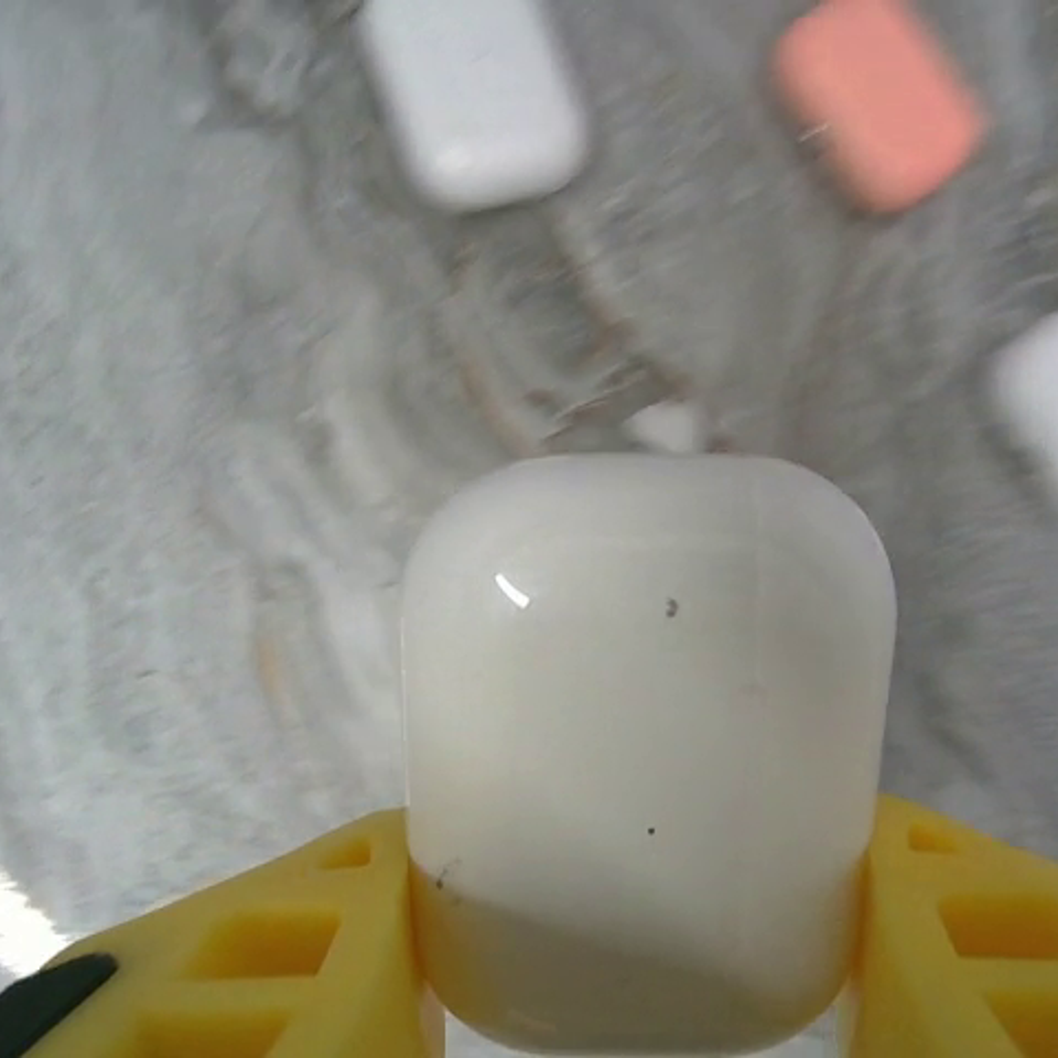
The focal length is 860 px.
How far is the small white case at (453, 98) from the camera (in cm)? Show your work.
True span ≈ 4.5 cm
Edges: (393, 121), (564, 57)
Apparent span = √((564 − 393)² + (121 − 57)²) = 183 px
Distance = focal length × true span / apparent span = 860 × 4.5 / 183 = 21.1 cm
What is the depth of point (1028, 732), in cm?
24.3
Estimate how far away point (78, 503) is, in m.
0.186
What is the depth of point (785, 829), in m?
0.074
